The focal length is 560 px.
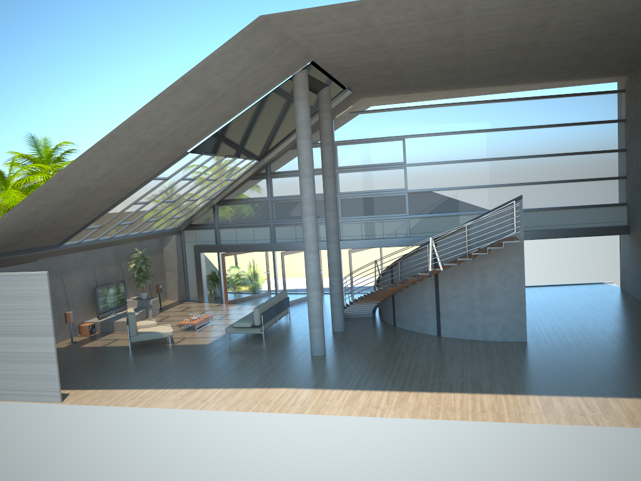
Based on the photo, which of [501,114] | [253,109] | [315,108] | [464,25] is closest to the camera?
[464,25]

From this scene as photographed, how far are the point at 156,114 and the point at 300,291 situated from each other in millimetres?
11009

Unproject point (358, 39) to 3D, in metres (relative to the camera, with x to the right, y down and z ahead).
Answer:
(0.79, -4.17, 11.51)

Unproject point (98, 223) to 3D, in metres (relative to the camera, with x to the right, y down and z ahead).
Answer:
(-6.16, -0.46, 15.40)

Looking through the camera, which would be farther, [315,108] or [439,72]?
[315,108]

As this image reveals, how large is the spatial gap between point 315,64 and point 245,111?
204 centimetres

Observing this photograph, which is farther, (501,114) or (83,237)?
(501,114)

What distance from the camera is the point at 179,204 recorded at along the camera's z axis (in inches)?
724

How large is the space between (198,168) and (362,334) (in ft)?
21.6

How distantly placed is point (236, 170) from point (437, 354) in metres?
9.15

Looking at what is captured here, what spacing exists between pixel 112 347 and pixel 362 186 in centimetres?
960

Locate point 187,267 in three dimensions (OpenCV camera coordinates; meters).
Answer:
(-5.36, 1.10, 22.36)

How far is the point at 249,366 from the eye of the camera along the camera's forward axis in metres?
13.2

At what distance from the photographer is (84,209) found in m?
13.8

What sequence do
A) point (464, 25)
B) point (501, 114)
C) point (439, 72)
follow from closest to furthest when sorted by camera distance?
point (464, 25)
point (439, 72)
point (501, 114)

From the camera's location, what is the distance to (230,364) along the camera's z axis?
13503 millimetres

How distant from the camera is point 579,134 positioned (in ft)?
60.5

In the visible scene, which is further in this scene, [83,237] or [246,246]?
[246,246]

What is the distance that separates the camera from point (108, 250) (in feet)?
63.3

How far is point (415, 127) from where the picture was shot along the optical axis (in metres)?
18.9

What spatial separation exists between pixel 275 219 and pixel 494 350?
990 centimetres

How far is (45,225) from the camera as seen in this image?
43.6 feet

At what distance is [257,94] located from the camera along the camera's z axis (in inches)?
515
